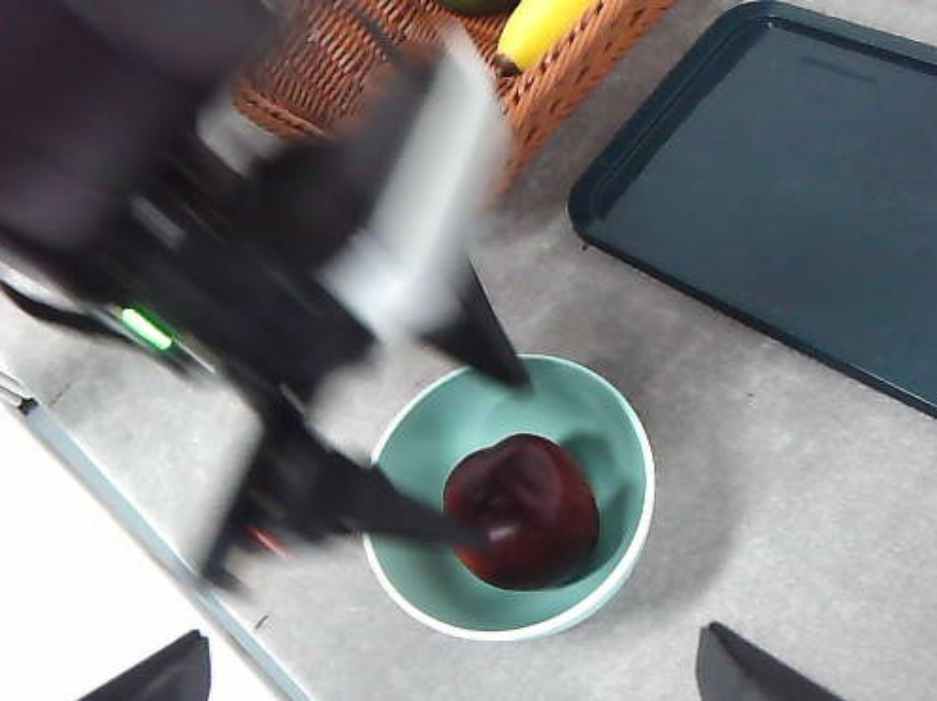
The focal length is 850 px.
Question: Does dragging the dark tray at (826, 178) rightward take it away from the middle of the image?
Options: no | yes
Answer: yes

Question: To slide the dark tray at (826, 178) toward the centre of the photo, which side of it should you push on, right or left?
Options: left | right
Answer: right

